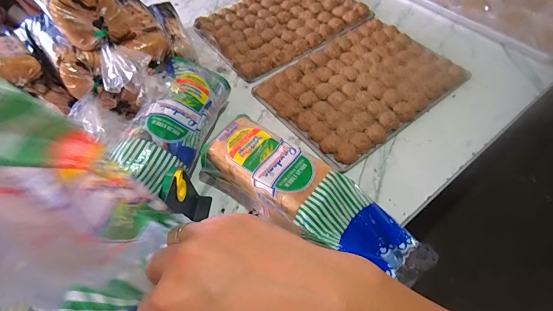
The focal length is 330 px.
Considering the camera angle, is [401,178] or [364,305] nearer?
[364,305]

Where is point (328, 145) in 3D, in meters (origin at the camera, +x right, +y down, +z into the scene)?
(0.111, -0.022, 0.719)

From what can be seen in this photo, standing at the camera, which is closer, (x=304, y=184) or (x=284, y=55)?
(x=304, y=184)

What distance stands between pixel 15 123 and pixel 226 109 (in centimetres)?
73.2

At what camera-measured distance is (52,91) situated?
0.76 metres

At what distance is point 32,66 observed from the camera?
0.69 metres

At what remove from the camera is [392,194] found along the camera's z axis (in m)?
0.67

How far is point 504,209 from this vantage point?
1.01 m

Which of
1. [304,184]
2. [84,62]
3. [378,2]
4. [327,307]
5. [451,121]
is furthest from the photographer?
[378,2]

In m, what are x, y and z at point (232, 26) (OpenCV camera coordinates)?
(-0.129, -0.377, 0.979)

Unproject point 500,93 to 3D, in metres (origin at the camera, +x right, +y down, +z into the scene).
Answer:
(0.535, -0.149, 0.800)

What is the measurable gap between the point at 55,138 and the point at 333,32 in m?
0.92

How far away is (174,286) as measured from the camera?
0.500 feet

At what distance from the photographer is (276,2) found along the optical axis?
3.443 feet

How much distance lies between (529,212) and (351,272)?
3.305 feet

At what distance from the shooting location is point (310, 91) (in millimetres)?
814

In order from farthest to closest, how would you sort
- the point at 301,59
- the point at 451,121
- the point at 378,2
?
the point at 378,2
the point at 301,59
the point at 451,121

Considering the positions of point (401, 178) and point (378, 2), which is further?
point (378, 2)

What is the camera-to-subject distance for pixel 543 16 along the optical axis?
86.2cm

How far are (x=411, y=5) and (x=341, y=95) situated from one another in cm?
44.7

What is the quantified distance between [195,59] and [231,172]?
33.2 cm

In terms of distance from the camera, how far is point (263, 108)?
0.82 m

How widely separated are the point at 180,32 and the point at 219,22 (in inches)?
7.33
